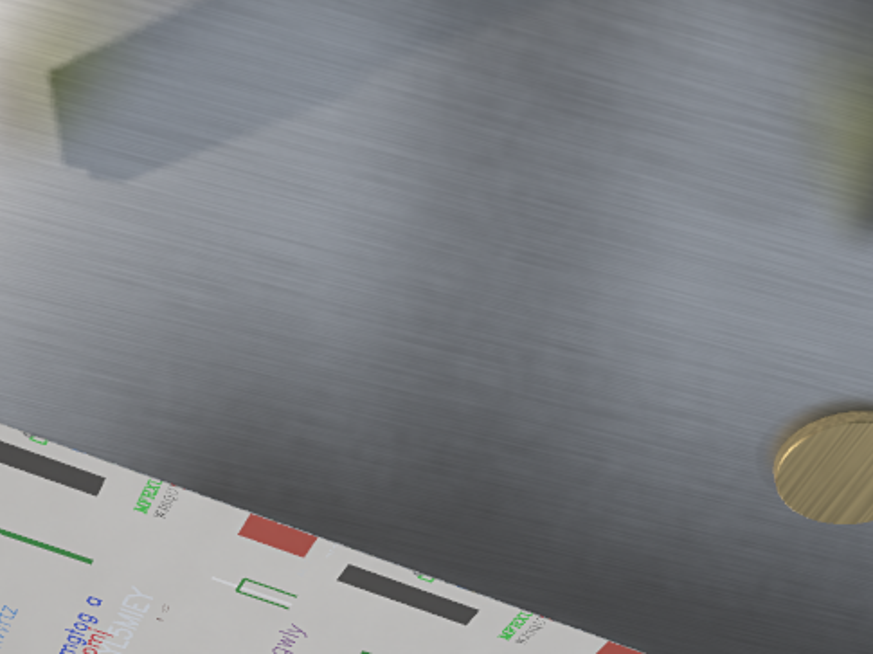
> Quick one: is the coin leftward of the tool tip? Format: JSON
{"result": false}
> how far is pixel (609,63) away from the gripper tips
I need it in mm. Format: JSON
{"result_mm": 35}
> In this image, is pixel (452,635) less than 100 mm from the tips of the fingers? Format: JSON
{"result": true}
